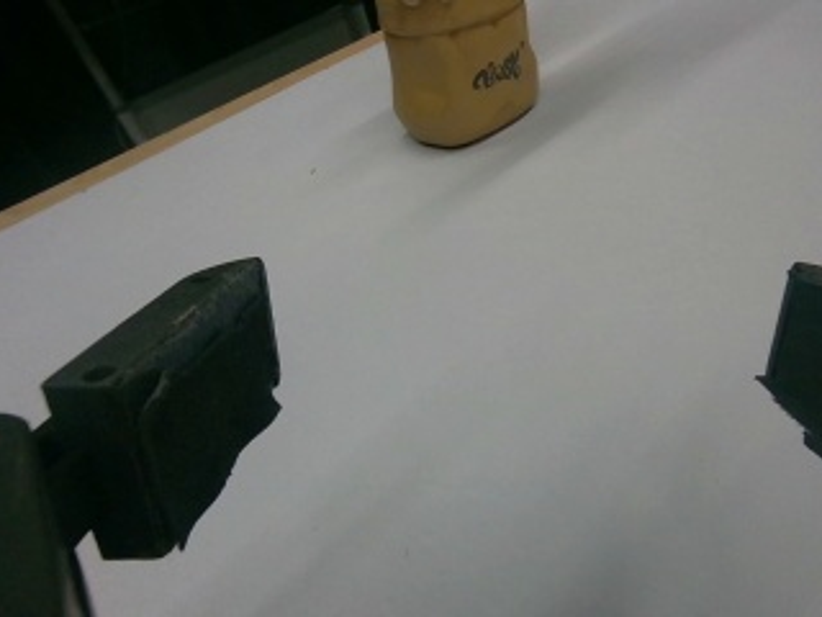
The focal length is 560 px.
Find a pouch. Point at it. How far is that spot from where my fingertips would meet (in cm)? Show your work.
Where the fingertips would meet: pixel (532, 318), depth ≈ 11.2 cm
Pouch: pixel (458, 65), depth ≈ 27.9 cm
Ahead = object depth − fingertip depth = 27.9 − 11.2 = 16.7 cm
Right of the fingertips ≈ -2.2 cm
Down from the fingertips ≈ -12.4 cm
Straight-line distance = √(ahead² + right² + down²) = √(16.7² + (-2.2)² + (-12.4)²) = 20.9 cm
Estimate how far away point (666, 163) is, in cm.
26.1
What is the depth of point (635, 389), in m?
0.172
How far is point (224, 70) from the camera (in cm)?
160.2
